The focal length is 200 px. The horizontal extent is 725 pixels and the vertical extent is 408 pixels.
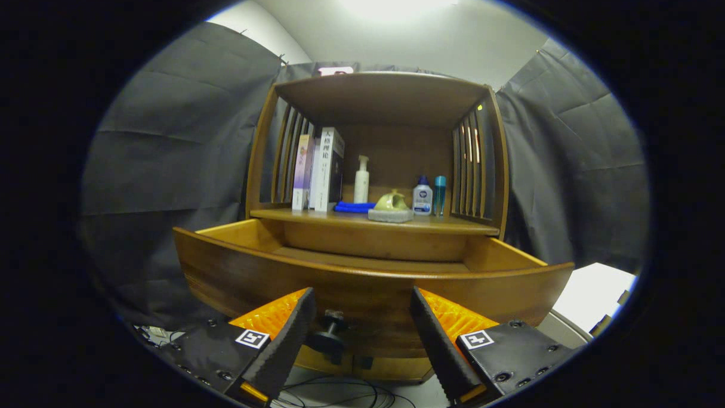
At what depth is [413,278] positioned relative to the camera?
5.47 inches

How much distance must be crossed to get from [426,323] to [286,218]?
1.126 feet

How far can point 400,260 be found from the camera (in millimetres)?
458

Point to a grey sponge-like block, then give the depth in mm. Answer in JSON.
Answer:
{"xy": [390, 215], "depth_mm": 355}

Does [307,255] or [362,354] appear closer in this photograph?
[362,354]

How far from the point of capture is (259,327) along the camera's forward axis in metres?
0.075

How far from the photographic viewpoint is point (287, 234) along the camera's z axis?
1.654 ft

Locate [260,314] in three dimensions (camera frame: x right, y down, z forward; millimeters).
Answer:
(-64, 77, 90)

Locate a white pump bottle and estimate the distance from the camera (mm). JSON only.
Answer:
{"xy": [361, 180], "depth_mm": 602}

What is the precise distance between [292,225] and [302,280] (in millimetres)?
371

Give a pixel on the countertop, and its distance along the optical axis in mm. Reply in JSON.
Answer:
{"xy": [458, 228], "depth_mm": 333}

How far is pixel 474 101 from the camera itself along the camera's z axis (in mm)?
397

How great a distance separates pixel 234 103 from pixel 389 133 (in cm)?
93.3

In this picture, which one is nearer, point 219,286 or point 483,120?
point 219,286

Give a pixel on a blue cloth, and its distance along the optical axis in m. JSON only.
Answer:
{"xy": [354, 207], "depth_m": 0.541}

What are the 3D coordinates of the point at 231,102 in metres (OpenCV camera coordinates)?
(-0.751, -0.686, 0.780)

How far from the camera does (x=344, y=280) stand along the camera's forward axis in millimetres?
147

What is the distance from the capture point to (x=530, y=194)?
0.782 meters

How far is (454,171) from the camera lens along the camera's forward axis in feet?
2.056

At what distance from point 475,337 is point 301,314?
10.4 centimetres

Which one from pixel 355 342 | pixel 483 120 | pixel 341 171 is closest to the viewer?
pixel 355 342

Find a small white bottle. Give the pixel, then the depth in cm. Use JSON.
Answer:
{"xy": [422, 197], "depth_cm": 57.9}
